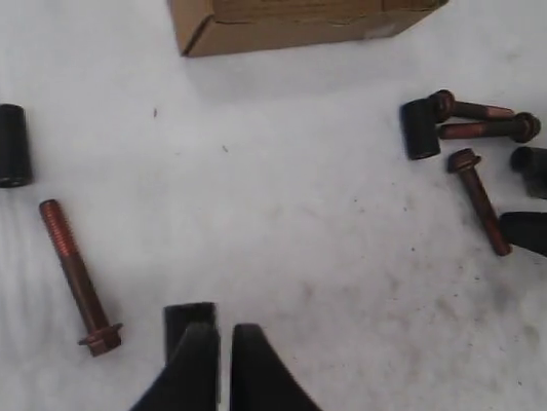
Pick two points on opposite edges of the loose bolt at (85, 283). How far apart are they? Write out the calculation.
Physical size ~ 6.6 cm
Opposite edges: (65, 215), (105, 352)
Size in pixels = sqrt((105 - 65)**2 + (352 - 215)**2) = 143 px
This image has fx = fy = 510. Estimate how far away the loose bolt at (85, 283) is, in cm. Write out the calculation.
Depth = focal length * physical size / size in pixels = 510 * 6.6 / 143 = 23.5 cm
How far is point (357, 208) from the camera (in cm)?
29.9
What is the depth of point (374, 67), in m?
0.315
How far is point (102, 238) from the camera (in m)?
0.243
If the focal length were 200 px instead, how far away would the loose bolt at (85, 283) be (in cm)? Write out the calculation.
Depth = focal length * physical size / size in pixels = 200 * 6.6 / 143 = 9.2 cm
